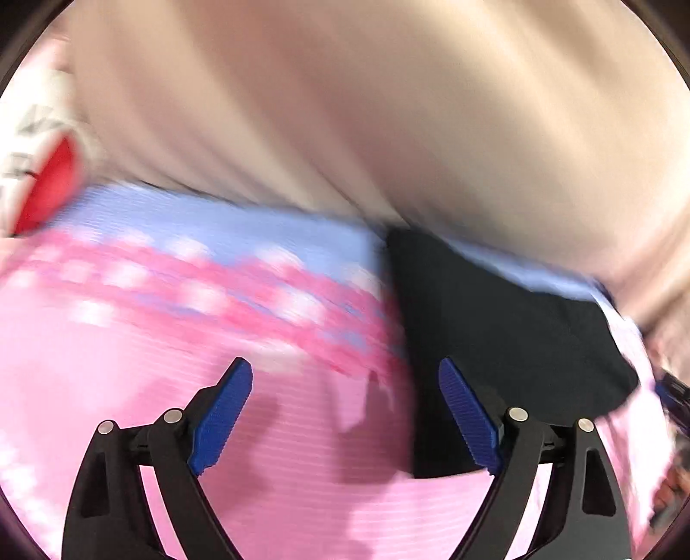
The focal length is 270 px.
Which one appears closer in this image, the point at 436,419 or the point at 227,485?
the point at 227,485

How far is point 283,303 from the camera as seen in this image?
0.228 m

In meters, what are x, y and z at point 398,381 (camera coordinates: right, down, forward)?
(0.040, 0.072, 0.196)

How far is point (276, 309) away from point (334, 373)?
0.074 metres

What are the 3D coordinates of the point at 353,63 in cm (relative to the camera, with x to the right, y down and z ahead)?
(0.5, -17.1, 14.9)

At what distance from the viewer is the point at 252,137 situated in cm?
23.7

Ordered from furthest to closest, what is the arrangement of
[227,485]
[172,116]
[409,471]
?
1. [172,116]
2. [409,471]
3. [227,485]

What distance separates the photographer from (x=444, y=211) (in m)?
0.284

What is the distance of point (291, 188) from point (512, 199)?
250 mm

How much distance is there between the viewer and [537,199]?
214 mm

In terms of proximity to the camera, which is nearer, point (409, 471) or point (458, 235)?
point (409, 471)

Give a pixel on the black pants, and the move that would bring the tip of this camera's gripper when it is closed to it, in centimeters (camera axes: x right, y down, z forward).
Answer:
(500, 344), offset (12.7, 1.1, 6.1)

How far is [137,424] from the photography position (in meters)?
0.122

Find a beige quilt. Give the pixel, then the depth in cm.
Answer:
(345, 107), 19.2 cm

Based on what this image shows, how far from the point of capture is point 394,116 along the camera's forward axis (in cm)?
18.6

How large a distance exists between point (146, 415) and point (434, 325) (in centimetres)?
22.4

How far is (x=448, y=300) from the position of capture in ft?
0.679

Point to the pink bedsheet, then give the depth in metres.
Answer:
(280, 474), 0.131 metres

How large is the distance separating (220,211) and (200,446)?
0.990 feet

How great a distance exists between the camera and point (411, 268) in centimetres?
23.9
